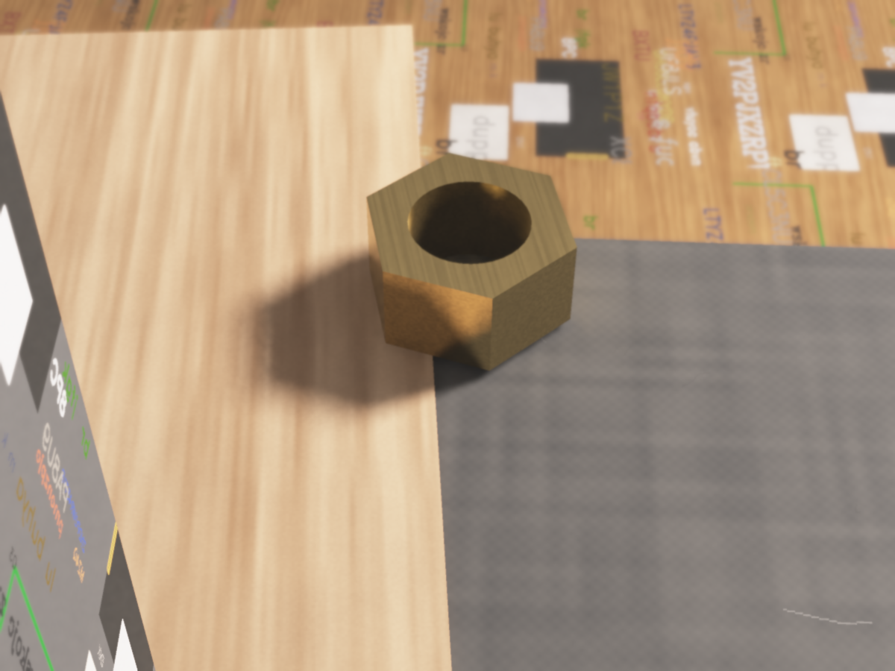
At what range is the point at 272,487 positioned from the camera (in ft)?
0.877

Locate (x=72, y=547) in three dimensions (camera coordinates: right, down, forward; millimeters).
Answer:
(-44, 25, 171)

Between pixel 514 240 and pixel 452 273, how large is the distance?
0.029m

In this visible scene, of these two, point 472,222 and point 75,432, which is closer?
point 75,432

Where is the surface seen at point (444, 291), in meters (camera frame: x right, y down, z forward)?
(-0.001, -0.008, 0.276)

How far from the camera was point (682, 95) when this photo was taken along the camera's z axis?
1.365 metres

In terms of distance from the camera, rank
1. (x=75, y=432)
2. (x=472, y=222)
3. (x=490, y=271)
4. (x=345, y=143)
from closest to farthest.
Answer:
(x=75, y=432), (x=490, y=271), (x=472, y=222), (x=345, y=143)

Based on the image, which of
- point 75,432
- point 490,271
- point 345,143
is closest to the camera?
point 75,432

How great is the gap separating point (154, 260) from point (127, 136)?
0.044 meters

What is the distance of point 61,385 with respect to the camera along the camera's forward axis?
16.6 centimetres

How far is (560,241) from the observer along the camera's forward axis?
0.284 meters

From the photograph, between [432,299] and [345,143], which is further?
[345,143]

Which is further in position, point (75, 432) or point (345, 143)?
point (345, 143)

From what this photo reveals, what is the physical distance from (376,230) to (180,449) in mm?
57

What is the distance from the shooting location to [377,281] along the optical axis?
0.962 ft

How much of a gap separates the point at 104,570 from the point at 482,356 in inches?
4.45

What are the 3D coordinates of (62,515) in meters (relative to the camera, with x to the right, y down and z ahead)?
(-0.044, 0.021, 0.167)

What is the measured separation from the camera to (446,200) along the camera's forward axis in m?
0.299

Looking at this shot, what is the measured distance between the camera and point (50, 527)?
161 mm

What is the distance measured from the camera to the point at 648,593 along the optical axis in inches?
9.97

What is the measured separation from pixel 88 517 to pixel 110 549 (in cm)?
1.3

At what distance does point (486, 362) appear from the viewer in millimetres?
286

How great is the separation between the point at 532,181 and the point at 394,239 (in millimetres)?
33
